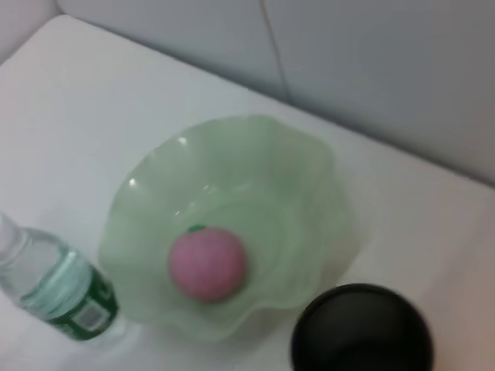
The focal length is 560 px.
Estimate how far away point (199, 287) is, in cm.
45.5
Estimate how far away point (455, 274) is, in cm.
44.1
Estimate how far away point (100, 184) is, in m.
0.607
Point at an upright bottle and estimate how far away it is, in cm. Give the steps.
Pixel: (44, 277)
Endpoints: (17, 306), (62, 240)
Size in pixels = √((62 - 17)² + (306 - 240)²) = 80 px
Actual size ≈ 5.9 cm
Depth = focal length × actual size / size in pixels = 560 × 5.9 / 80 = 41.3 cm
